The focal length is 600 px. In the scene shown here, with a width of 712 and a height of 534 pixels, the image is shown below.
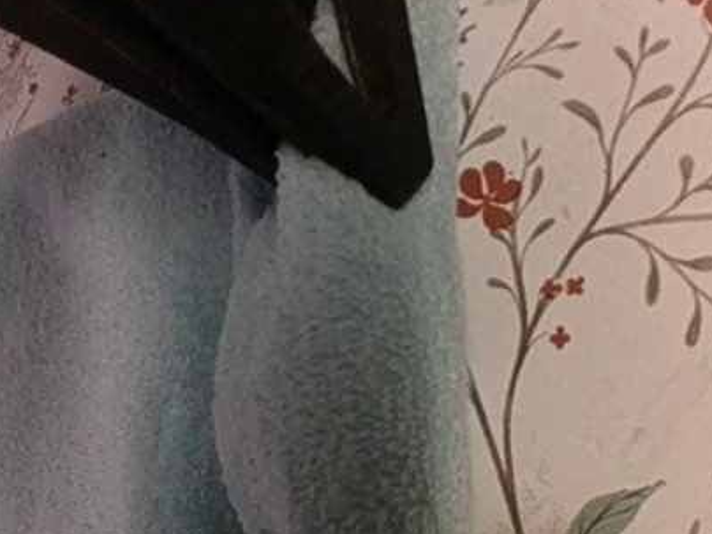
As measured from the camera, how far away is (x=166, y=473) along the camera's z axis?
12.8 cm

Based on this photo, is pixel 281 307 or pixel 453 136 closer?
pixel 281 307

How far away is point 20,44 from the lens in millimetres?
260

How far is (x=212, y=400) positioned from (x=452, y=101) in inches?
3.35

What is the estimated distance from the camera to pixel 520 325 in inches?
4.49

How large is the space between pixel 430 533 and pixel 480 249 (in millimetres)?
59

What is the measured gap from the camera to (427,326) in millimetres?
98

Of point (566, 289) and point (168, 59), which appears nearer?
point (168, 59)

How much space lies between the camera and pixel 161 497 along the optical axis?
12.7cm

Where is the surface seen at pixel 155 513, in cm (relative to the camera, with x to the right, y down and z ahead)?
(-4.7, 5.7, 12.7)

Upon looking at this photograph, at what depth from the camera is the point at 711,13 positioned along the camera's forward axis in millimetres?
110

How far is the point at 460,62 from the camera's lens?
136 millimetres

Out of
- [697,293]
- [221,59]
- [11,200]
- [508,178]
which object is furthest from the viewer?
[11,200]

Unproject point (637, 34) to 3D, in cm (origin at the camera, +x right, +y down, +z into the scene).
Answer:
(6.2, -5.2, 11.7)

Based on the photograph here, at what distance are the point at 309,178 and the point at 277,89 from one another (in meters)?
0.020

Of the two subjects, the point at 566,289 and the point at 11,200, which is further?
the point at 11,200

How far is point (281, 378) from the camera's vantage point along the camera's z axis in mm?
94

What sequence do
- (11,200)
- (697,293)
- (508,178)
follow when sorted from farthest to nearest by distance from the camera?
(11,200) > (508,178) > (697,293)

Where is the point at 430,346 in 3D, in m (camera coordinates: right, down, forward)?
(0.012, 0.013, 0.098)

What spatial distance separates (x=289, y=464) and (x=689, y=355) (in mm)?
73

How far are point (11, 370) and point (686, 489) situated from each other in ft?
0.591

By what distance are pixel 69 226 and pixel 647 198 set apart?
0.487 ft

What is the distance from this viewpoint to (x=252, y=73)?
81mm
